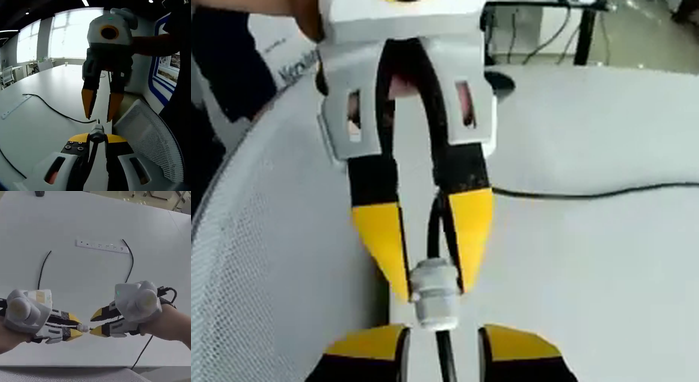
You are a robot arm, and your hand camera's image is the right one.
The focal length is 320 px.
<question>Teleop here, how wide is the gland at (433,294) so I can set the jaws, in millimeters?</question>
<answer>approximately 21 millimeters</answer>
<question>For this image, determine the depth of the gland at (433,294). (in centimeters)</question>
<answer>approximately 13.2 centimeters</answer>
